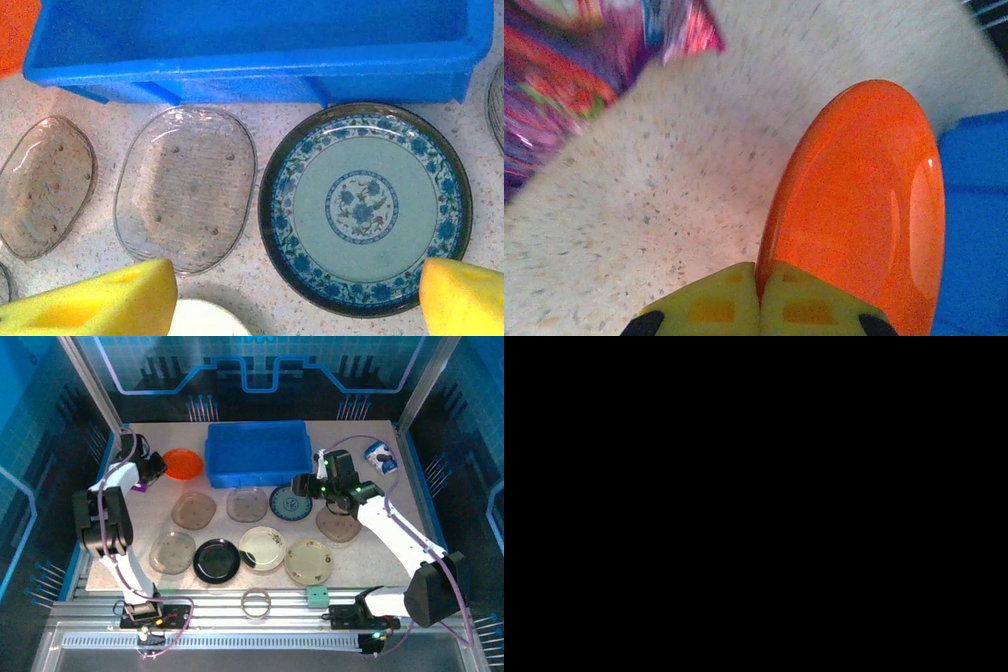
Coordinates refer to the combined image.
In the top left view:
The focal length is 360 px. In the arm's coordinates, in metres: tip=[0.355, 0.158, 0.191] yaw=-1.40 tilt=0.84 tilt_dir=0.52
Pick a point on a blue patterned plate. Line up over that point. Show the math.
Blue patterned plate: pixel (365, 204)
Spot straight below the gripper: (387, 267)
Gap right in the picture ~ -0.013 m
Gap up in the picture ~ 0.044 m
Picture right, in the arm's axes = (cos(yaw), sin(yaw)) = (cos(-1.40), sin(-1.40)) = (0.170, -0.985)
Picture up, in the arm's axes = (-sin(yaw), cos(yaw)) = (0.985, 0.170)
Move = gap right * picture right + gap up * picture up = -0.013 * (0.170, -0.985) + 0.044 * (0.985, 0.170) = (0.041, 0.020) m
New position = tip + move = (0.355, 0.158) + (0.041, 0.020) = (0.396, 0.178) m
Length of the move = sqrt(0.041**2 + 0.020**2) = 0.046 m
Already lined up (within 0.02 m)? 0.046 >= 0.02, so no
